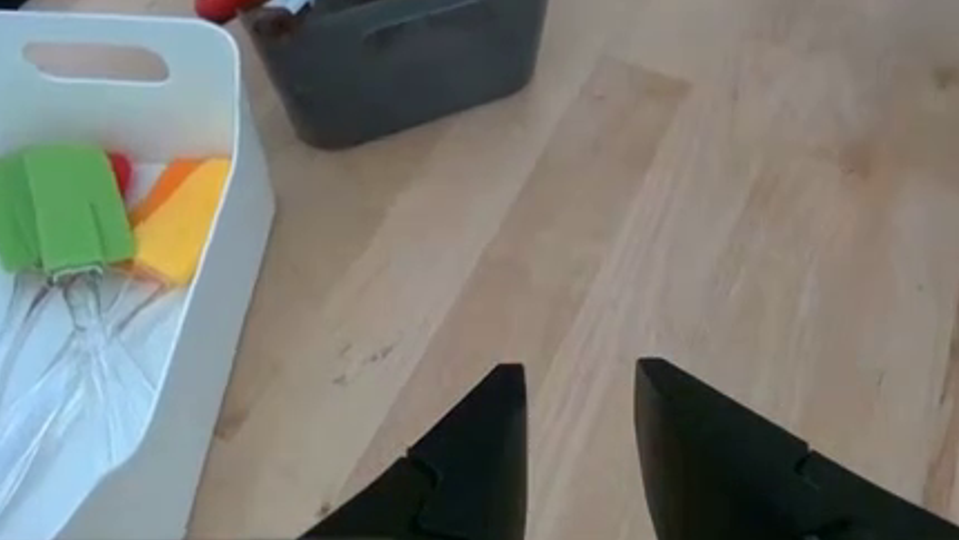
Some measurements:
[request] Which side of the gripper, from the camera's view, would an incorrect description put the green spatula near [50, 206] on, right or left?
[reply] right
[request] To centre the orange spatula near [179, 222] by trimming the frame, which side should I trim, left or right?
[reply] right
